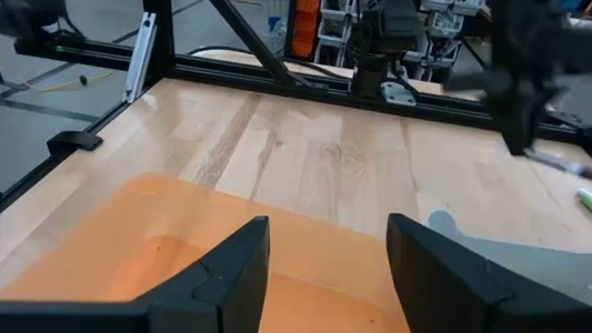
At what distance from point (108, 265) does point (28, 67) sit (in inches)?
112.88

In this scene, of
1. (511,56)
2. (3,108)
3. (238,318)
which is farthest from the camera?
(3,108)

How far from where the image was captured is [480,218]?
41.5 cm

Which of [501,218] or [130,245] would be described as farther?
[501,218]

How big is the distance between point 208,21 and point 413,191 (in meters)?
3.36

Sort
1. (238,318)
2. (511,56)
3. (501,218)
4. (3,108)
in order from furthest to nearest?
(3,108)
(501,218)
(511,56)
(238,318)

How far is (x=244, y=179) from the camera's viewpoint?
1.394 feet

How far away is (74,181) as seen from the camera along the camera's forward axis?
15.23 inches

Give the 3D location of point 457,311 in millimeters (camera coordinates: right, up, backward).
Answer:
(31, -28, -68)

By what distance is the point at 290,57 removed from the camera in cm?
252.0

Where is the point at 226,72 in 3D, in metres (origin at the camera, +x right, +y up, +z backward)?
(-0.122, 0.163, -0.623)

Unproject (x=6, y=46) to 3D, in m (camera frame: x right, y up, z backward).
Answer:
(-1.926, 0.801, -2.329)

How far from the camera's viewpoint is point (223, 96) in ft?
1.95

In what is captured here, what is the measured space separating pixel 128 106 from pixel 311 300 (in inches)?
16.10

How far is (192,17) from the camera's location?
3.40 metres

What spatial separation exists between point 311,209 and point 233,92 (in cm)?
30.2

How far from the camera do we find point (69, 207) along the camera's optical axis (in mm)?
356

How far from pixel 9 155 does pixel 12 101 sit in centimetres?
62.3

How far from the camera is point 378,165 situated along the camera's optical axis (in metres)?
0.48

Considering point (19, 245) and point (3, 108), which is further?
point (3, 108)

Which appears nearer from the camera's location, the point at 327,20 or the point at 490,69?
the point at 490,69

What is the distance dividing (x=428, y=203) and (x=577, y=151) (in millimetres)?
335

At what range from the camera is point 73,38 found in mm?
659
